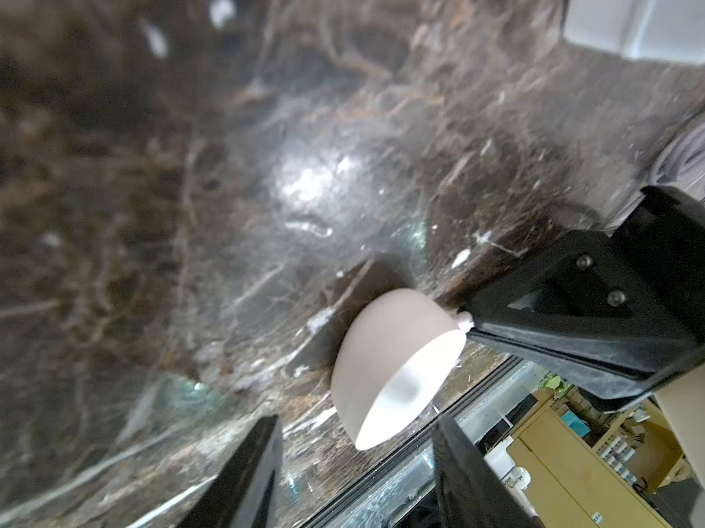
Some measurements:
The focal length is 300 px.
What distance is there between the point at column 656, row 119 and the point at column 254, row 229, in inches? Best guess: 8 in.
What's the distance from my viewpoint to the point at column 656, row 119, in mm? Depth: 150 mm.
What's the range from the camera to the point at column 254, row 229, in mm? Around 61 mm.
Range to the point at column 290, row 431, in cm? I'd estimate 13 cm.
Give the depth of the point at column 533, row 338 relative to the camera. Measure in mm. 126 mm.
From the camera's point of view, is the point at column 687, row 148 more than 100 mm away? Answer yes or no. yes
